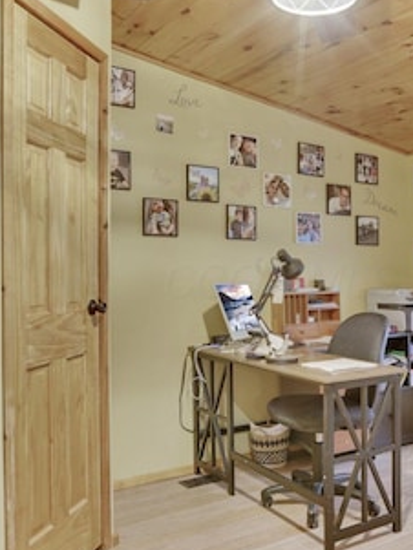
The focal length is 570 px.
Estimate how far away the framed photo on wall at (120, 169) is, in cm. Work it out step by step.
Endpoints: (120, 149), (120, 190)
Real span ~ 23.5 cm
Span in the image = 190 - 149 = 41 px
Distance from the camera = focal length * real span / span in the image = 570 * 23.5 / 41 = 326.7 cm
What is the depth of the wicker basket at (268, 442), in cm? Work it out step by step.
Endpoints: (269, 423), (269, 467)
Real span ~ 27.6 cm
Span in the image = 467 - 423 = 44 px
Distance from the camera = focal length * real span / span in the image = 570 * 27.6 / 44 = 357.5 cm
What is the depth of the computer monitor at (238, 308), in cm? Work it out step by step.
Endpoints: (228, 283), (245, 339)
Real span ~ 35.0 cm
Span in the image = sqrt((245 - 228)**2 + (339 - 283)**2) = 59 px
Distance from the camera = focal length * real span / span in the image = 570 * 35.0 / 59 = 338.1 cm
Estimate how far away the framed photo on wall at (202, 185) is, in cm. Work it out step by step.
Endpoints: (202, 165), (202, 202)
Real span ~ 23.1 cm
Span in the image = 202 - 165 = 37 px
Distance from the camera = focal length * real span / span in the image = 570 * 23.1 / 37 = 355.9 cm
